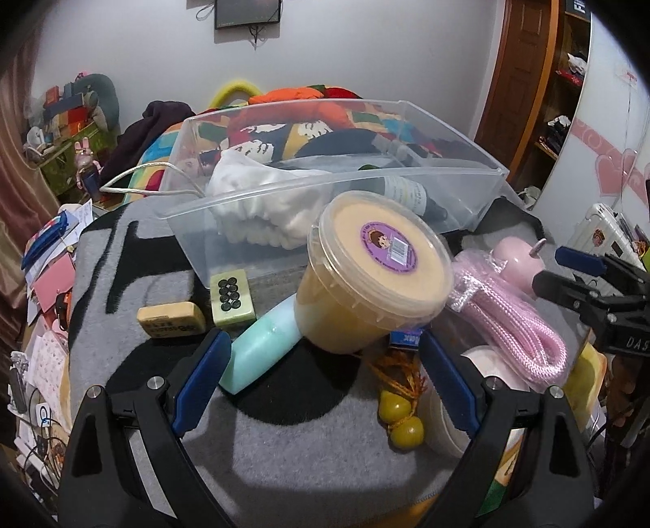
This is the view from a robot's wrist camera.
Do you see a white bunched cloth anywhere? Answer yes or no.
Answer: yes
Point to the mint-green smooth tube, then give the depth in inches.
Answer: (260,349), 4.8 inches
